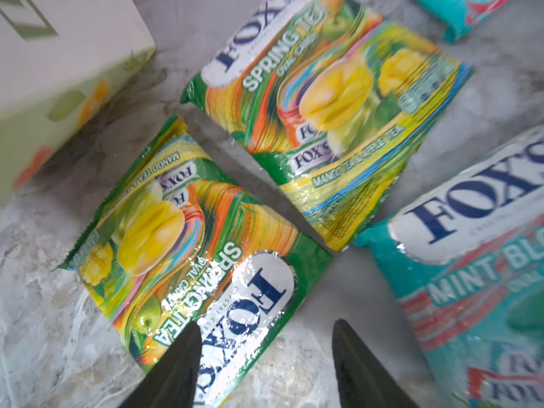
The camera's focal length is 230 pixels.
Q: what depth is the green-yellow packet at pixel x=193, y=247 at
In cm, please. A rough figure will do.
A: 14 centimeters
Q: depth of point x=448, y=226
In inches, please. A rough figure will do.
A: 4 inches
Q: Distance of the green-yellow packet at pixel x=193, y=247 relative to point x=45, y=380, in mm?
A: 174 millimeters
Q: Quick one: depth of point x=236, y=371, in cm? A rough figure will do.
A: 13 centimeters
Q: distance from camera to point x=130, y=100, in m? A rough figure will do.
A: 0.20 meters
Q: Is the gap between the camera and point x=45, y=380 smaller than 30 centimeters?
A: Yes
